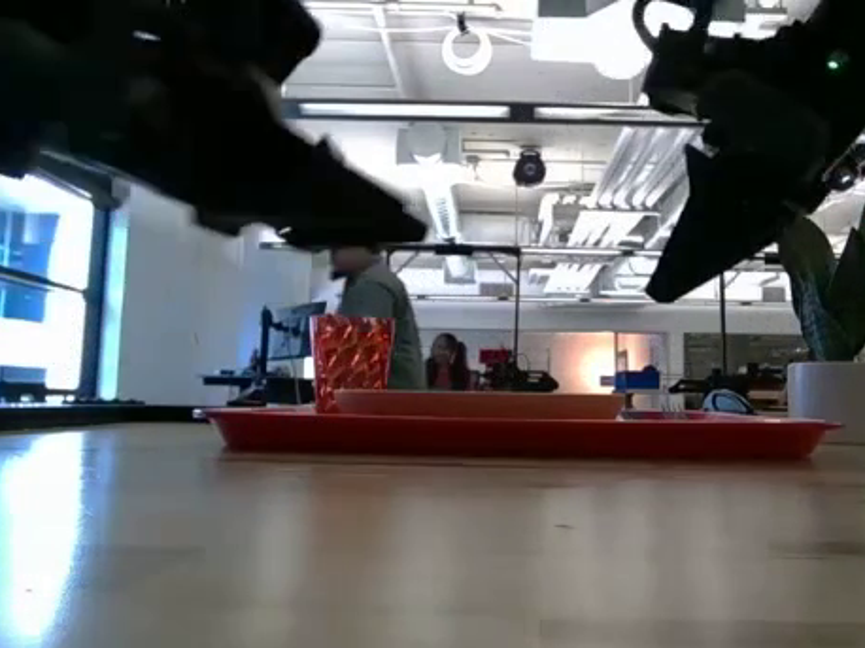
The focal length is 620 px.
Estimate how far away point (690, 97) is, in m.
0.26
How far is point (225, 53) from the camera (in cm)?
26.4
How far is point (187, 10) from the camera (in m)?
0.26
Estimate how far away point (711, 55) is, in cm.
29.6
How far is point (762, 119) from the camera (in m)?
0.24
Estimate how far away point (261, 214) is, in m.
0.24
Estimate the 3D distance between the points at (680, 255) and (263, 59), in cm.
22.5
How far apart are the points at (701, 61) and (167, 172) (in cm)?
25.0
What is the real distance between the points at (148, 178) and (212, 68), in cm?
5.7
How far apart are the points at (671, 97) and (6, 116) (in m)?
0.32
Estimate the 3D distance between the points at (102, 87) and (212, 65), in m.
0.07
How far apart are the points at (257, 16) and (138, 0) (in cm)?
8.0
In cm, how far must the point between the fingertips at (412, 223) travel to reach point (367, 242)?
3.5
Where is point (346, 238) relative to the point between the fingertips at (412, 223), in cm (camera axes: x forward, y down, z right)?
2.7, 0.2, -3.6
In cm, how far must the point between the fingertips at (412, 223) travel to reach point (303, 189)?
5.0
